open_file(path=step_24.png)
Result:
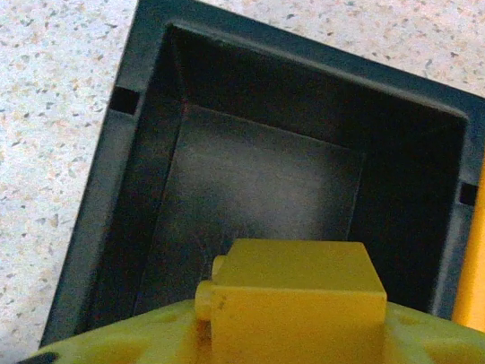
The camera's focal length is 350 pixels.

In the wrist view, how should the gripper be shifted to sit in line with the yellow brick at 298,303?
Shift 0.003m right and 0.016m up.
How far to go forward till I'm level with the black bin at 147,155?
Close to 0.043m.
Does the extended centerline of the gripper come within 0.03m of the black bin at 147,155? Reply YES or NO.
NO.
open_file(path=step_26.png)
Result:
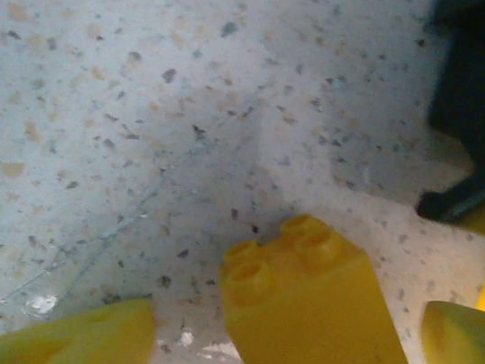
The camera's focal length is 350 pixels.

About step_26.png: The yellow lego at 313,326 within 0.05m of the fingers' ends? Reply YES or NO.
YES.
